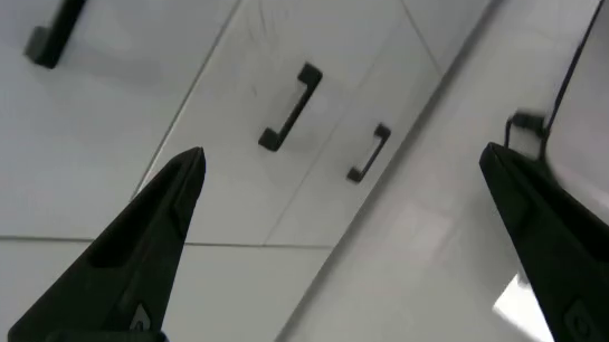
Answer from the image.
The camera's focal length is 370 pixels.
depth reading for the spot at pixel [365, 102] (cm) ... 46.0
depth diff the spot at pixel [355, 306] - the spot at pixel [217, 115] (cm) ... 41.1
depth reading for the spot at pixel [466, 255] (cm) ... 64.1
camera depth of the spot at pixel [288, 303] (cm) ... 57.7
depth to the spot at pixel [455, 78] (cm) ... 61.2
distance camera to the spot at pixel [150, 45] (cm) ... 25.4
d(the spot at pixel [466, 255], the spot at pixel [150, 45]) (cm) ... 60.0
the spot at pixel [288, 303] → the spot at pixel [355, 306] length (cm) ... 20.8
